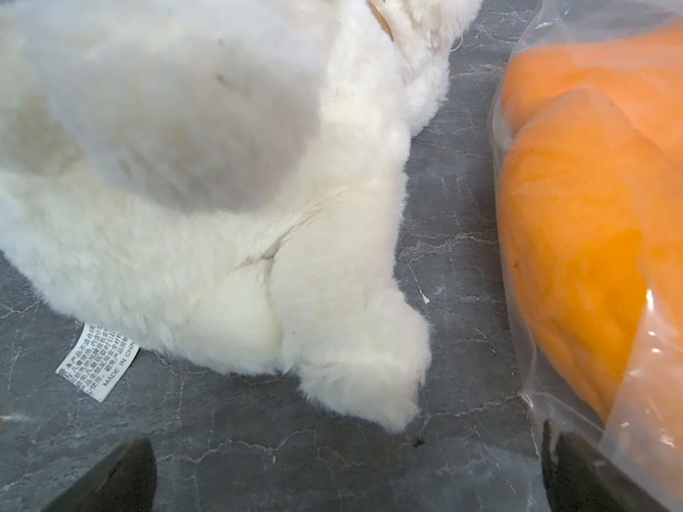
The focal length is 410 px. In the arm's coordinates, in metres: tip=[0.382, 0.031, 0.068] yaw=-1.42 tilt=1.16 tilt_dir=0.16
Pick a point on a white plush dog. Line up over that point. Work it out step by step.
White plush dog: pixel (172, 120)
Spot straight below the gripper: (353, 505)
Offset right in the picture ≈ -0.028 m
Offset up in the picture ≈ 0.032 m
Picture right, in the arm's axes = (cos(yaw), sin(yaw)) = (cos(-1.42), sin(-1.42)) = (0.150, -0.989)
Picture up, in the arm's axes = (-sin(yaw), cos(yaw)) = (0.989, 0.150)
Move = offset right × picture right + offset up × picture up = -0.028 × (0.150, -0.989) + 0.032 × (0.989, 0.150) = (0.027, 0.032) m
Goal = tip + move = (0.382, 0.031) + (0.027, 0.032) = (0.409, 0.063) m
Distance to move = √(0.027² + 0.032²) = 0.042 m
Lined up to begin with (within 0.02 m)? 0.042 ≥ 0.02, so no
